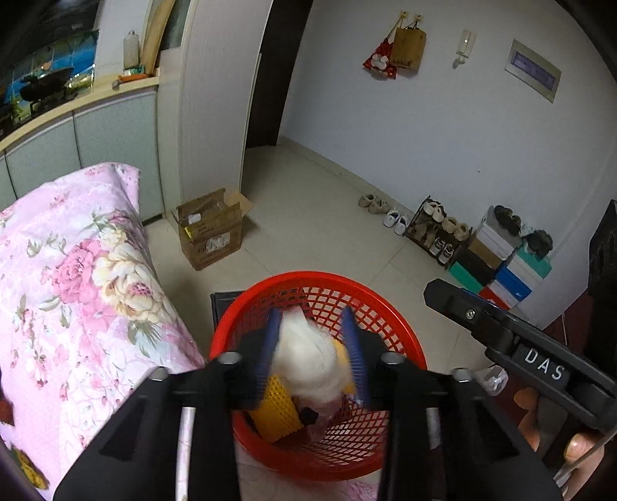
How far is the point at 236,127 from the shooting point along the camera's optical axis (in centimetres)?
84.1

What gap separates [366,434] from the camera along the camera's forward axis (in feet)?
0.59

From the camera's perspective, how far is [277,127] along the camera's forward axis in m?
2.08

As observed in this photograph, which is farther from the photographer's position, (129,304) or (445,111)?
(445,111)

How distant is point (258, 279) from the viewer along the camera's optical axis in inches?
41.12

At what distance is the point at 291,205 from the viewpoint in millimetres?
1495

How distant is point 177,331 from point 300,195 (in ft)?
4.93

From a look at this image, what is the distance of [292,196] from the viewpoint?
1.57m

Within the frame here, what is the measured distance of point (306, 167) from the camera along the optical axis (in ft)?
6.41

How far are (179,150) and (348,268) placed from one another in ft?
3.16

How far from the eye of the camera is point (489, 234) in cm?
117.0

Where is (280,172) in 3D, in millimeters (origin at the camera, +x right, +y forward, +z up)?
(-215, 1778, 653)

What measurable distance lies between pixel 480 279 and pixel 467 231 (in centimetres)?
33.2

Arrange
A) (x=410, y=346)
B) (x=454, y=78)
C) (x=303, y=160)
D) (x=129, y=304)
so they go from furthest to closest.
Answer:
1. (x=303, y=160)
2. (x=454, y=78)
3. (x=410, y=346)
4. (x=129, y=304)

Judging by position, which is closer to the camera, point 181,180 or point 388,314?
point 388,314

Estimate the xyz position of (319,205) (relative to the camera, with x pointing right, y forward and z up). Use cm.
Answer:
(7.5, 158.0, 34.3)

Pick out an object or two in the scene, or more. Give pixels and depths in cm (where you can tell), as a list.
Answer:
- white wad [308, 358]
- red basket [401, 335]: 23.7 cm

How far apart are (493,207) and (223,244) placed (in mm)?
1661
